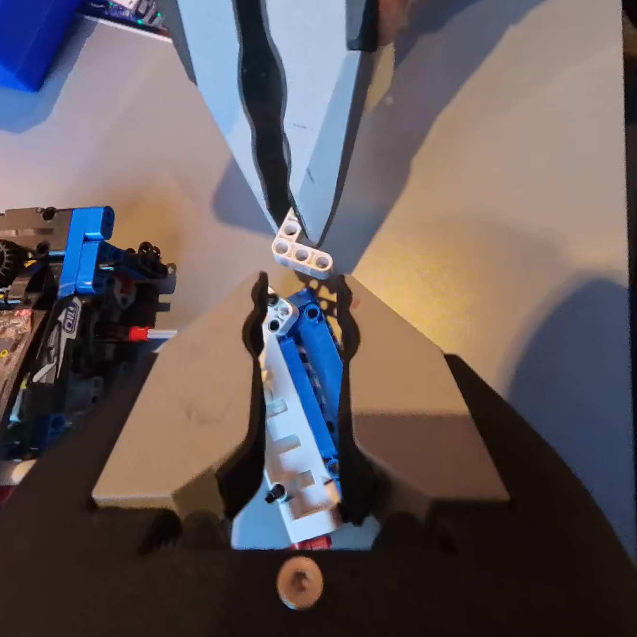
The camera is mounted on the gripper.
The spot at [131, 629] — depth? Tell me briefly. Estimated at 45 mm.
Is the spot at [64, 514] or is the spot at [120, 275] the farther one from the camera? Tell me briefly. The spot at [120, 275] is the farther one.
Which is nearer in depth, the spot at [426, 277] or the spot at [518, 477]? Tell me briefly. I'd say the spot at [518, 477].
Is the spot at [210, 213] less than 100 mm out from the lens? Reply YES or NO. NO.
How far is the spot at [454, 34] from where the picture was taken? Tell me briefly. About 199 mm from the camera.
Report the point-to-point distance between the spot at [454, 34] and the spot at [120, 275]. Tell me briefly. I get 208 mm.
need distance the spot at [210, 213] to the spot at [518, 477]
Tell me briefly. 187 mm or so.
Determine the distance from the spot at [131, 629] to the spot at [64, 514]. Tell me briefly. Straight line: 24 mm.
